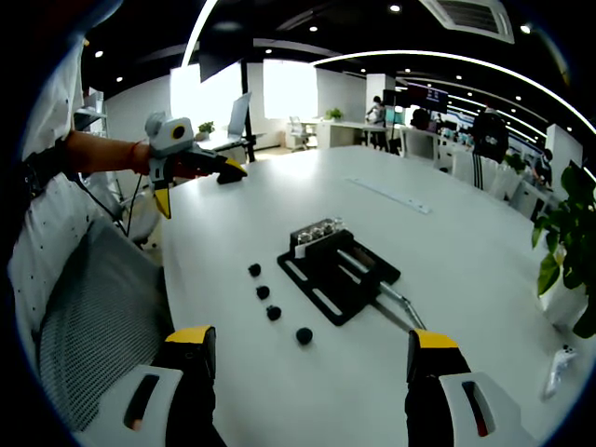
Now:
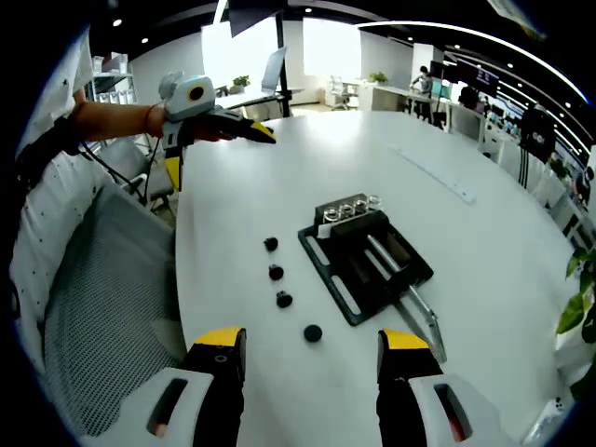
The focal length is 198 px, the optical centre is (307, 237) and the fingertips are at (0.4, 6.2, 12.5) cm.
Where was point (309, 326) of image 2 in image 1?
[300, 329]
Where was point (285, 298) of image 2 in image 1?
[274, 310]
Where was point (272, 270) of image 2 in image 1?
[259, 290]
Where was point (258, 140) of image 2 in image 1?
[230, 177]
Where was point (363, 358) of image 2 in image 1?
[350, 352]
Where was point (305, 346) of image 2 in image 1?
[298, 348]
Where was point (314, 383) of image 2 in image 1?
[310, 379]
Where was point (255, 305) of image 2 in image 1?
[248, 321]
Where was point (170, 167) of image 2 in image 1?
[160, 197]
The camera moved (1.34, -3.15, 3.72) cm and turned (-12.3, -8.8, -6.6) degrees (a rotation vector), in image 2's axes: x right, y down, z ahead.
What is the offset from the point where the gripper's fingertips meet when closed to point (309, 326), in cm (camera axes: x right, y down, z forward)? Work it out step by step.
In image 1: (300, 329)
Lens distortion: small
With the camera's turn undone = (300, 329) rotated by (12.3, 8.8, 6.6) degrees = (322, 282)
Parallax in y = 282 − 326 = -44 px
Pixels from centre = 282 − 237 = 45 px
Depth = (focal length × move down − pixels from centre × move ahead) / parallax = (198 × (-3.15) − 45 × 3.72) / (-44) = (-623.7 − 167.4) / (-44) = -791.1 / (-44) = 18.0 cm
Right of the camera ≈ 0.2 cm
Down from the camera ≈ 8.8 cm
Offset = (right, down, depth) − fingertips = (0.2, 8.8, 18.0) − (0.4, 6.2, 12.5) = (-0.2, 2.6, 5.5) cm
Would the fingertips close on that exact spot? no
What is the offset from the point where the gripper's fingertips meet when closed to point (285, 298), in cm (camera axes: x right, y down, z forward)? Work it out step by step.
In image 1: (274, 310)
Lens distortion: small
With the camera's turn undone = (274, 310) rotated by (12.3, 8.8, 6.6) degrees = (300, 262)
Parallax in y = 262 − 298 = -36 px
Pixels from centre = 262 − 237 = 25 px
Depth = (focal length × move down − pixels from centre × move ahead) / parallax = (198 × (-3.15) − 25 × 3.72) / (-36) = (-623.7 − 93) / (-36) = -716.7 / (-36) = 19.9 cm
Right of the camera ≈ -2.3 cm
Down from the camera ≈ 6.4 cm
Offset = (right, down, depth) − fingertips = (-2.3, 6.4, 19.9) − (0.4, 6.2, 12.5) = (-2.7, 0.2, 7.4) cm
Would the fingertips close on that exact spot? no
